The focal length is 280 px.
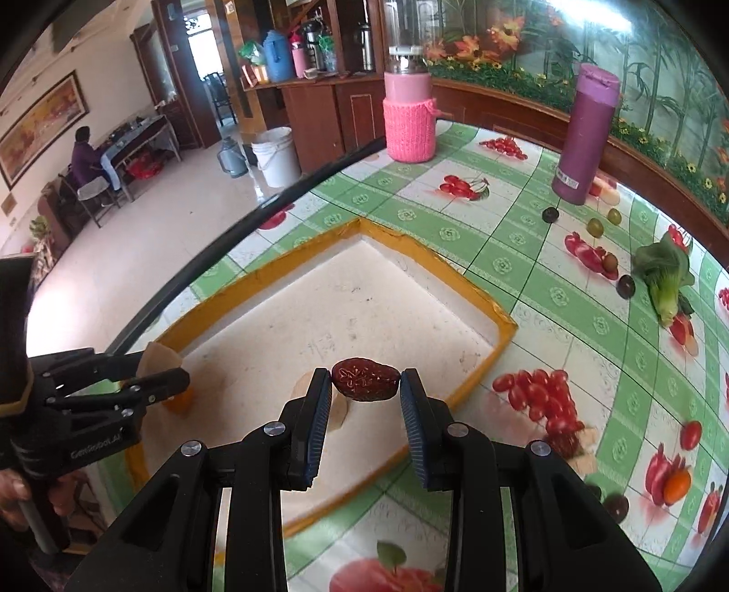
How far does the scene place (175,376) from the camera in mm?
157

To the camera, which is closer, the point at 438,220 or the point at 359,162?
the point at 438,220

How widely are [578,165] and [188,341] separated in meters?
0.52

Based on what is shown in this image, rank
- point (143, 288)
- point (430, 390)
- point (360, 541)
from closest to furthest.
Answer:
point (360, 541) → point (430, 390) → point (143, 288)

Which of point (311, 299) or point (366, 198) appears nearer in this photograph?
point (311, 299)

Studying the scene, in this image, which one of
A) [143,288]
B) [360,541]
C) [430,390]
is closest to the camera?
[360,541]

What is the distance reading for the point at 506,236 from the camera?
11.02 inches

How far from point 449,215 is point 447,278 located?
0.13 m

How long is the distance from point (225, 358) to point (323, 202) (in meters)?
0.23

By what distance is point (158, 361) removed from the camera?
0.16 meters

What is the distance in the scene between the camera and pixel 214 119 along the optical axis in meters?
2.69

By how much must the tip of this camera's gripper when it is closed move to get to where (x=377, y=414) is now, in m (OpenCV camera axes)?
(0.010, 0.042, 0.061)

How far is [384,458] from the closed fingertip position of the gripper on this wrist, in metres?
0.08

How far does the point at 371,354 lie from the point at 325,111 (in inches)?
56.15

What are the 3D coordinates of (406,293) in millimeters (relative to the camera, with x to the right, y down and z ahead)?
(39, -9, 248)

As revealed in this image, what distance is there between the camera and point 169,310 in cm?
26.8

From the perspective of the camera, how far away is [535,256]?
260 millimetres

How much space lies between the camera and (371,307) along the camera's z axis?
244mm

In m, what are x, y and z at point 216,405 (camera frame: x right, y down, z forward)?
(-0.123, 0.085, 0.202)

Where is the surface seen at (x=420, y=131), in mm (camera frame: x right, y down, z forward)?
(84, -247, 340)

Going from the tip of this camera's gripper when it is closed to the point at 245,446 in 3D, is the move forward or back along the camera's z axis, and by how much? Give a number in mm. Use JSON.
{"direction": "back", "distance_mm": 64}

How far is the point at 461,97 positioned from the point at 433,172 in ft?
2.94

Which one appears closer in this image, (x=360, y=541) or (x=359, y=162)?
(x=360, y=541)

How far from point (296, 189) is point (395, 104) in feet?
0.61

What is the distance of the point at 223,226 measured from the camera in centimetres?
162.9

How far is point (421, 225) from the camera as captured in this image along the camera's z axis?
300 millimetres

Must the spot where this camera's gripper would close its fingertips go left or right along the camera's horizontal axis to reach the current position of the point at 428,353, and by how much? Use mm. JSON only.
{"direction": "right", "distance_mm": 51}
